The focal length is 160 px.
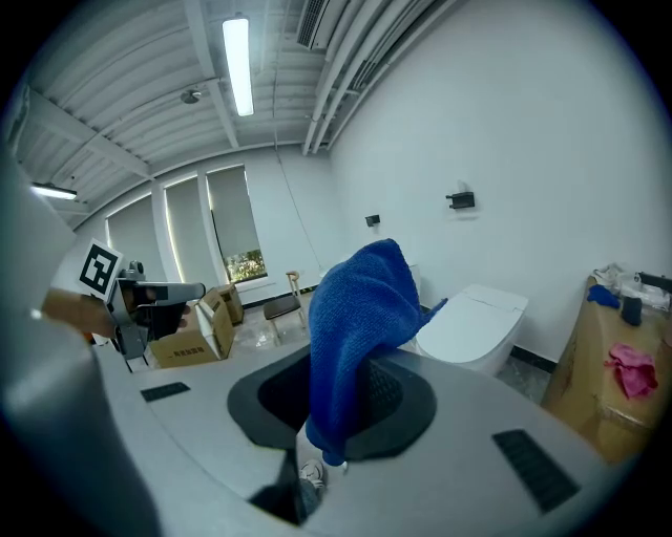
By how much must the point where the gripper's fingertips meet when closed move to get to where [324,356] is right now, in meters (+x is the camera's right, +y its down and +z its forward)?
(-0.001, -0.004, -0.027)

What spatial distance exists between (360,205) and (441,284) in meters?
1.466

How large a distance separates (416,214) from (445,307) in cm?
89.5

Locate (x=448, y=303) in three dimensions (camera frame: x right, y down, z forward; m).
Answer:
(0.637, 0.219, 0.808)

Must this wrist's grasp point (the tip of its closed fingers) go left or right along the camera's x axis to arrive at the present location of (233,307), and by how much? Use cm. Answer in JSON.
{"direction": "left", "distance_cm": 143.1}

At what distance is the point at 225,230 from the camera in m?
2.378

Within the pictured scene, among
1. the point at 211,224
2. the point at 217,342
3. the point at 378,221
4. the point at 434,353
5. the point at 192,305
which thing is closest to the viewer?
the point at 434,353

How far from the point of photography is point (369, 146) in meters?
1.588

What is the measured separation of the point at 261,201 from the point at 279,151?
0.974 m

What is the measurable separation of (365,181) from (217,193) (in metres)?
2.475

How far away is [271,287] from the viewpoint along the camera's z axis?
2.630 m

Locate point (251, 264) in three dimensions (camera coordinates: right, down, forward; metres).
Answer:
(-1.544, -0.021, 2.605)

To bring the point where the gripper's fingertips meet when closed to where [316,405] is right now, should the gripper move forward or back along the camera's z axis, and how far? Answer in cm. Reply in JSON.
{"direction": "back", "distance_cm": 3.0}

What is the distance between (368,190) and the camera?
1880 mm

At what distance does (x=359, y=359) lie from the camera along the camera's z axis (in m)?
0.076

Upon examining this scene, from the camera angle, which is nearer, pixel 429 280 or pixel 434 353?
pixel 434 353

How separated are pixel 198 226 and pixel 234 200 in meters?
0.734

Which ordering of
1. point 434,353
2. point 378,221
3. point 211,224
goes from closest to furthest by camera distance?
point 434,353
point 378,221
point 211,224

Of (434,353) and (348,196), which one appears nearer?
(434,353)

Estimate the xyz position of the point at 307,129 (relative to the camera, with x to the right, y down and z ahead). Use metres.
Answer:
(-0.547, -2.336, 2.207)

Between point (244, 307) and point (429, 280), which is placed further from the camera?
point (244, 307)

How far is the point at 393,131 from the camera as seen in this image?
1209 mm

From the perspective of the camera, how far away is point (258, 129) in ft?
6.185

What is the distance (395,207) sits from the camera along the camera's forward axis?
1545mm

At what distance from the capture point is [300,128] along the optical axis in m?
2.148

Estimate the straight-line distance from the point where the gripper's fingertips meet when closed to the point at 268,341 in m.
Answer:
1.813

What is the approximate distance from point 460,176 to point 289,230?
7.937 feet
